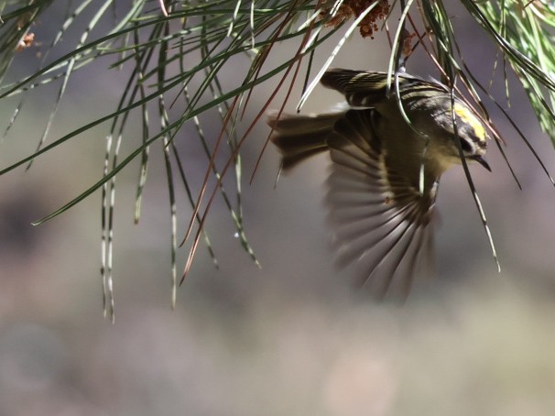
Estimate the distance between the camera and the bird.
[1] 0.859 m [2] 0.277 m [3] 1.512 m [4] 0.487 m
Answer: 4
